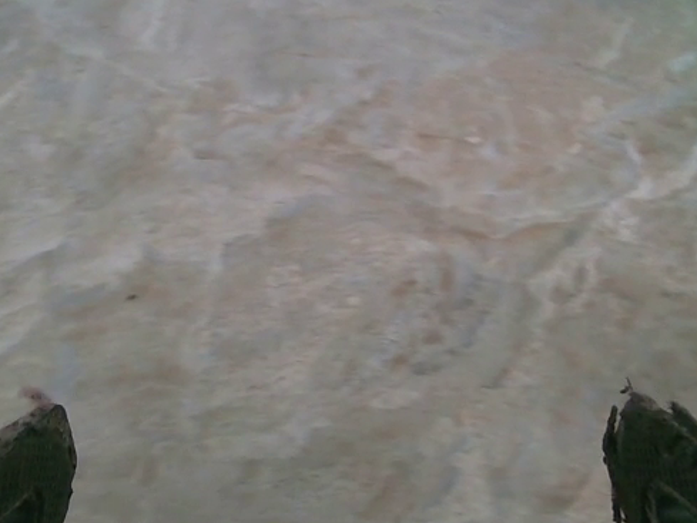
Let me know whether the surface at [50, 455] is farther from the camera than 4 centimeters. Yes
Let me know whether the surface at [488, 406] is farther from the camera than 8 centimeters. Yes
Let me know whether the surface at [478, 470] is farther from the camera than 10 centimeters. Yes
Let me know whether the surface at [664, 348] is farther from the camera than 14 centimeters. Yes
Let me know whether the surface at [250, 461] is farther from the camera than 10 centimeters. Yes
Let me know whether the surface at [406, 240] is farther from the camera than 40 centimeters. No
